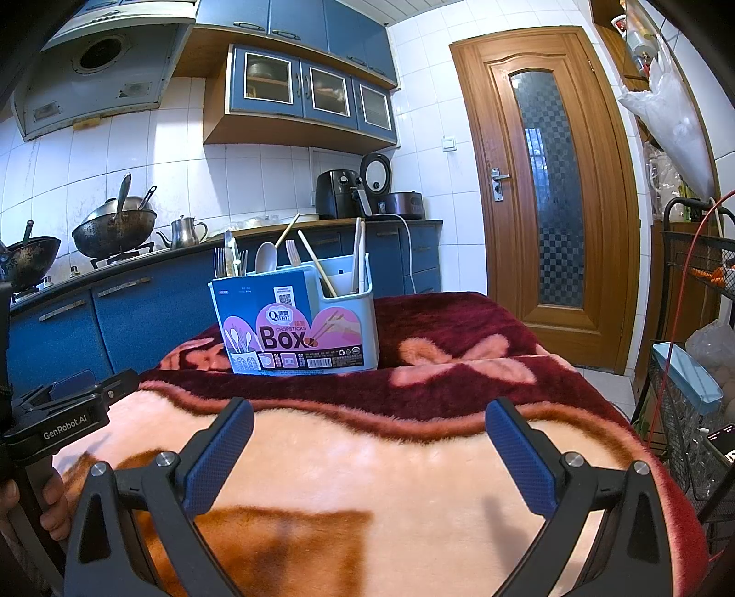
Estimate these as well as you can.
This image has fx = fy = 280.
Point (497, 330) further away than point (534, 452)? yes
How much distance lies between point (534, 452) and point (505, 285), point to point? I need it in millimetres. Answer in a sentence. That's roughly 1481 mm.
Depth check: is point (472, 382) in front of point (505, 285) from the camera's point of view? yes
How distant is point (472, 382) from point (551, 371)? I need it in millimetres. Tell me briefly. Close to 84 mm.
